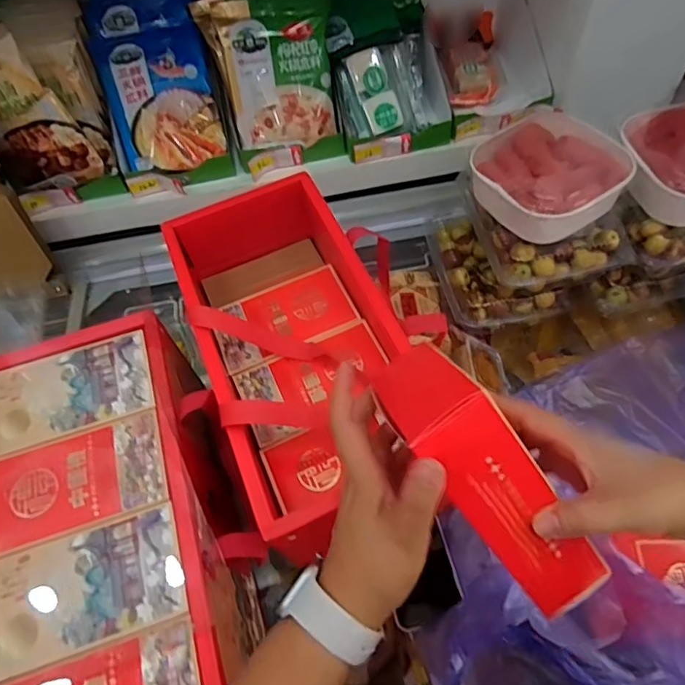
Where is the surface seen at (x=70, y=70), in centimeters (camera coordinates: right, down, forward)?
(-39.4, -39.6, 75.9)

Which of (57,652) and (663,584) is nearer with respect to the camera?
(57,652)

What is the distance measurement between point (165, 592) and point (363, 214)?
634mm

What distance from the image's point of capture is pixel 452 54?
0.931 m

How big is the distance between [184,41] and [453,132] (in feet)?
1.485

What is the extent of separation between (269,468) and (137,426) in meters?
0.133

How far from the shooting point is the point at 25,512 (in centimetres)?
47.1

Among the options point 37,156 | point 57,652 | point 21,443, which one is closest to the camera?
point 57,652

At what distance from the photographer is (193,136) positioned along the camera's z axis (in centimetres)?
84.4

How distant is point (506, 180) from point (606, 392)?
1.009 ft

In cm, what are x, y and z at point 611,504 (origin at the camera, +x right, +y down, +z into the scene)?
(15.5, 9.3, 29.8)

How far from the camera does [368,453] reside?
320mm

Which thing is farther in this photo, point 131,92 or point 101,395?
point 131,92

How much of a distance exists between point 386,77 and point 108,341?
59.6 cm

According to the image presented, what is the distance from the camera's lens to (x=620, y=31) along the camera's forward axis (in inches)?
29.48

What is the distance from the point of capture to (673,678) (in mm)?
526

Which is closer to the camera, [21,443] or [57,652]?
[57,652]

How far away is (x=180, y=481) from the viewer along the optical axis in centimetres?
47.7

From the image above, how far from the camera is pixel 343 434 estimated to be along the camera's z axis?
323mm

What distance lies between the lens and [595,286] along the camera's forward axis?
745 millimetres

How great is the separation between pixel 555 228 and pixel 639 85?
394 millimetres

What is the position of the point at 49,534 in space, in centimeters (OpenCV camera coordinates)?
(-25.9, 16.9, 46.6)

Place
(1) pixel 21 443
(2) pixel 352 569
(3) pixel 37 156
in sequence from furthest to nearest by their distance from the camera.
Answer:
(3) pixel 37 156 > (1) pixel 21 443 > (2) pixel 352 569
